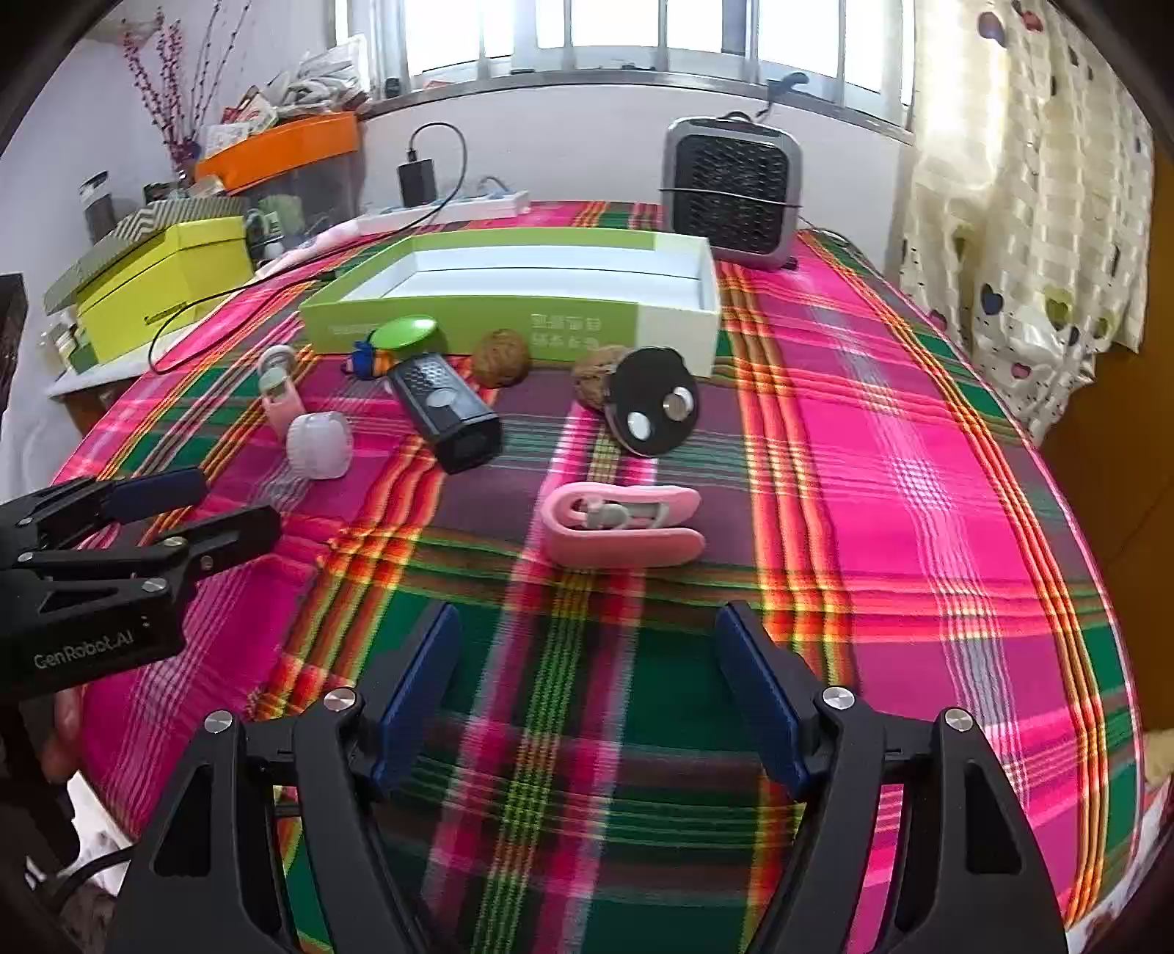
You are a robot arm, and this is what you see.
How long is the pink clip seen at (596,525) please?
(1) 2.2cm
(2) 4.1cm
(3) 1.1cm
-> (2) 4.1cm
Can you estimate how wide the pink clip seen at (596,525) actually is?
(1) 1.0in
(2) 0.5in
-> (1) 1.0in
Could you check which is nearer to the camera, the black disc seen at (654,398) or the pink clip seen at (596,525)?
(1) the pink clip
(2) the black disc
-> (1) the pink clip
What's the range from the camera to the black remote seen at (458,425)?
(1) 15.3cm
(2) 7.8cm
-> (1) 15.3cm
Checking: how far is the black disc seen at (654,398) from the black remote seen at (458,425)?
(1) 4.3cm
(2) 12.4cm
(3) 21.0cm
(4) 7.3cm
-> (4) 7.3cm
